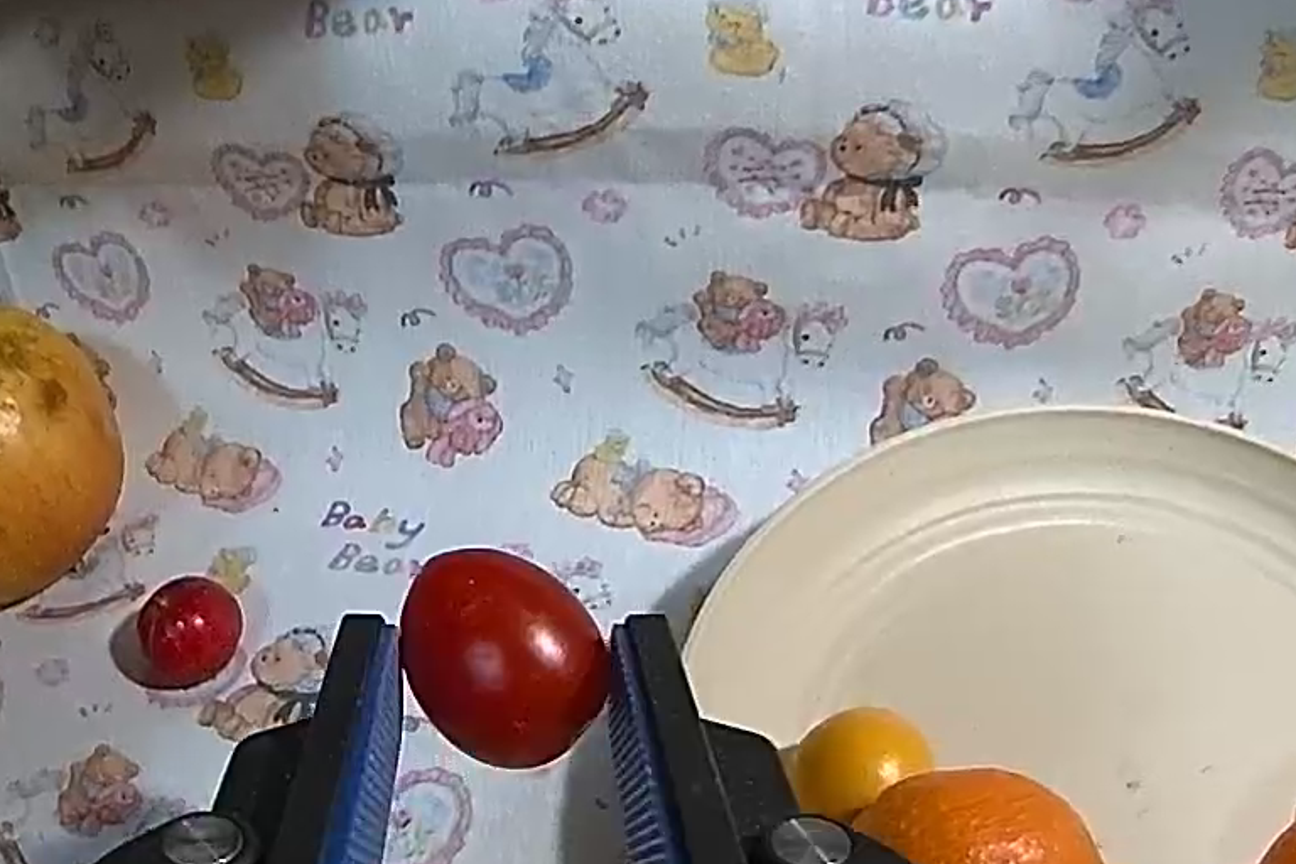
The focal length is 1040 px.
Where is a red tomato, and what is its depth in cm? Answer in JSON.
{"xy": [498, 643], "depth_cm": 11.7}
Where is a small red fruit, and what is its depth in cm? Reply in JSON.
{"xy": [188, 628], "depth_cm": 23.6}
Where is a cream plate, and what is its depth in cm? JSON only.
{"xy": [1155, 613], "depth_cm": 20.2}
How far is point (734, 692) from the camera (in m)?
0.198
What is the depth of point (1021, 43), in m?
0.199
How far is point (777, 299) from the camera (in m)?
0.256
